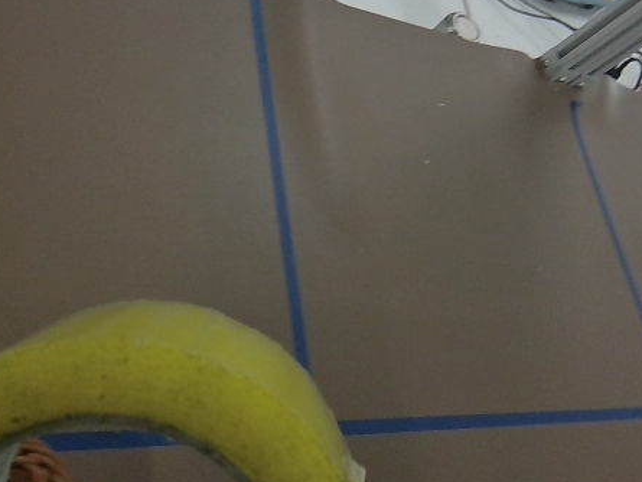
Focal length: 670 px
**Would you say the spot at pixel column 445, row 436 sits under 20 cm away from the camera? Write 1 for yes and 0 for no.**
0

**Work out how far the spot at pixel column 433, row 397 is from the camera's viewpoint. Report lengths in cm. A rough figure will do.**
50 cm

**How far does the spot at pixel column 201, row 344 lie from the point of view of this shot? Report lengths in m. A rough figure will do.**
0.13 m

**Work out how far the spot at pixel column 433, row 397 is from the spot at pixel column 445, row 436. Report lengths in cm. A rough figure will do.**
3 cm

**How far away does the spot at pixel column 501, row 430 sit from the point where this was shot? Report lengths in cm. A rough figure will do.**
52 cm

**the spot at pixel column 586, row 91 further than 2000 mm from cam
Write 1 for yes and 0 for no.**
0

